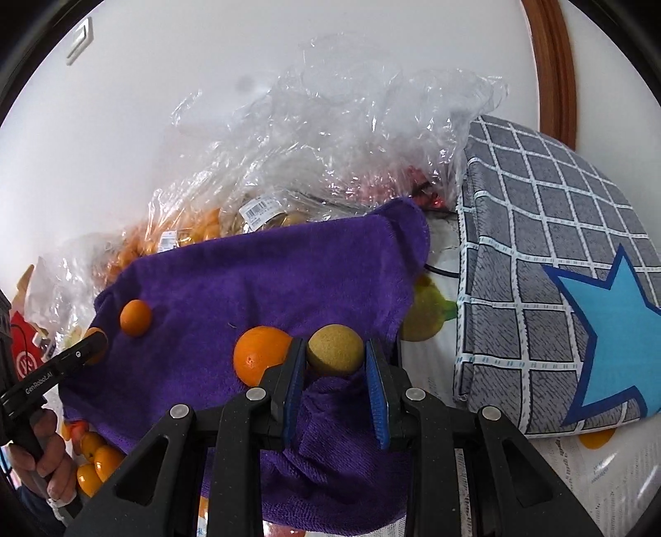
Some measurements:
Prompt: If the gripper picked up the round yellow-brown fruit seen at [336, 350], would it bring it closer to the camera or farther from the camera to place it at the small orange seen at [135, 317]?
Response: Farther

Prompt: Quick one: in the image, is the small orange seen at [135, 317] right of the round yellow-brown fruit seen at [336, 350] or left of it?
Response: Left

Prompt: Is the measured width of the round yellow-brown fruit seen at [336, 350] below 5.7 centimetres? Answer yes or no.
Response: Yes

